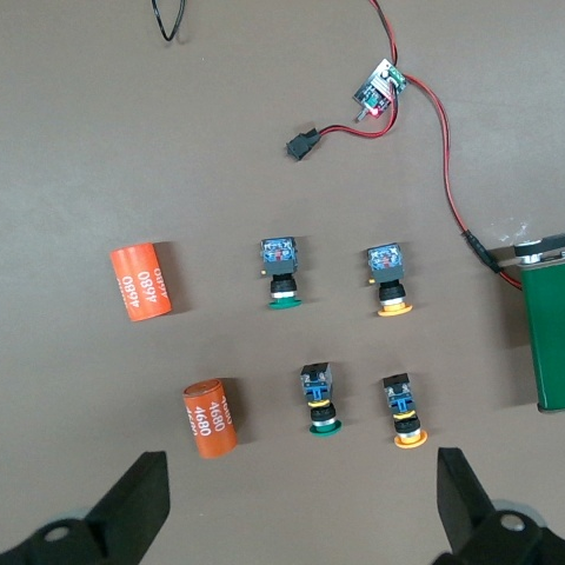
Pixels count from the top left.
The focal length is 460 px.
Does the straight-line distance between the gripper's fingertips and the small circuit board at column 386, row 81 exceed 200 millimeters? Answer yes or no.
Yes.
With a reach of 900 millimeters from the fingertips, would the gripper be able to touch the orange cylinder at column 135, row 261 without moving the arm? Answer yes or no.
Yes.
